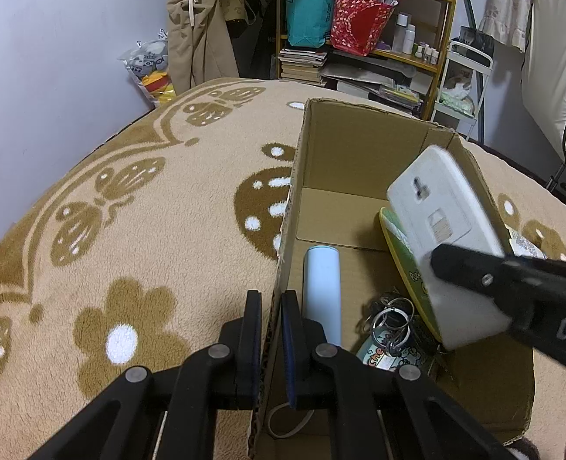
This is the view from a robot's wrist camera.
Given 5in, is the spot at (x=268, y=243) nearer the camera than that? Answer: No.
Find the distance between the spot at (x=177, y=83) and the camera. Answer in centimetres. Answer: 96.7cm.
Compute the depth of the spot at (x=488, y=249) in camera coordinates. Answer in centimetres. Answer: 10.5cm.
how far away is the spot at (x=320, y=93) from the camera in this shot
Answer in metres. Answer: 0.476m.
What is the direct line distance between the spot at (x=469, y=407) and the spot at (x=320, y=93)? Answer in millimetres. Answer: 527mm.
